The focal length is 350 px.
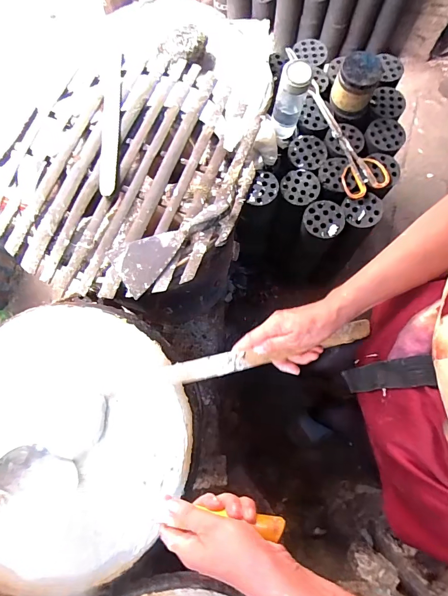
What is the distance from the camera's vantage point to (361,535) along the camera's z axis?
1179mm

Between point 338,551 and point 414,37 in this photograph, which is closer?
point 338,551

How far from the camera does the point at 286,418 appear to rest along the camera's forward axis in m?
1.287

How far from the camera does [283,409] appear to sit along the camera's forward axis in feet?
4.257

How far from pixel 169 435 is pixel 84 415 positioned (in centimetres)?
12.2

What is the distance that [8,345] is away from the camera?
0.547 meters

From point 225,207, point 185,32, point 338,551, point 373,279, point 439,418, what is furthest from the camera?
point 338,551

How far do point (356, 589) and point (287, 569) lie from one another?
0.760m

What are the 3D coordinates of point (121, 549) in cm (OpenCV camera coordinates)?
(-13.6, 33.3, 47.0)

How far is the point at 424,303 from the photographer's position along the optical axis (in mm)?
406

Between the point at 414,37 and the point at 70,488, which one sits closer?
the point at 70,488

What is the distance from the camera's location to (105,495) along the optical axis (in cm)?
47.7

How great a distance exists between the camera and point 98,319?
0.543 m

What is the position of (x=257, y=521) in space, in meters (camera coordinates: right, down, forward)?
(0.034, 0.228, 0.361)

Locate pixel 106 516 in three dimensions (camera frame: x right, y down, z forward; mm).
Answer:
(-157, 292, 474)

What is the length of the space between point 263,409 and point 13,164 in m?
1.063

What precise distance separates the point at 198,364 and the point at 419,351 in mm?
277

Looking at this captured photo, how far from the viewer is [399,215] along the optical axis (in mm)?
1488

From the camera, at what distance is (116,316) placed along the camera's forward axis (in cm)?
54.8

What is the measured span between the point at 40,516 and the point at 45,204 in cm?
51.4

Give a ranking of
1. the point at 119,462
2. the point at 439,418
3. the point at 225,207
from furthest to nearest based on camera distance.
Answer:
1. the point at 225,207
2. the point at 119,462
3. the point at 439,418

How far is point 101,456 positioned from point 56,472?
63mm

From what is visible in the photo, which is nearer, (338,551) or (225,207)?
(225,207)
